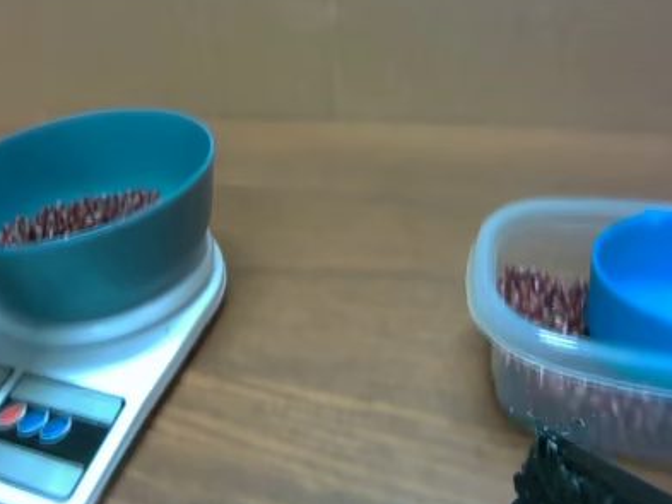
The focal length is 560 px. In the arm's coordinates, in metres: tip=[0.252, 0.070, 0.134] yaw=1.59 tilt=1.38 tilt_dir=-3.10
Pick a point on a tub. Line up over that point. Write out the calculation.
Tub: at (536, 363)
Going straight down, the gripper lands: below the picture
Error right in the picture ≈ 0.100 m
Error up in the picture ≈ 0.094 m
Picture right, in the arm's axes = (cos(yaw), sin(yaw)) = (cos(1.59), sin(1.59)) = (-0.019, 1.000)
Picture up, in the arm's axes = (-sin(yaw), cos(yaw)) = (-1.000, -0.019)
Move = error right * picture right + error up * picture up = 0.100 * (-0.019, 1.000) + 0.094 * (-1.000, -0.019) = (-0.096, 0.098) m
Target = tip + move = (0.252, 0.070) + (-0.096, 0.098) = (0.156, 0.168) m
Length of the move = sqrt((-0.096)^2 + 0.098^2) = 0.137 m
Lined up already (within 0.02 m)? 0.137 >= 0.02, so no
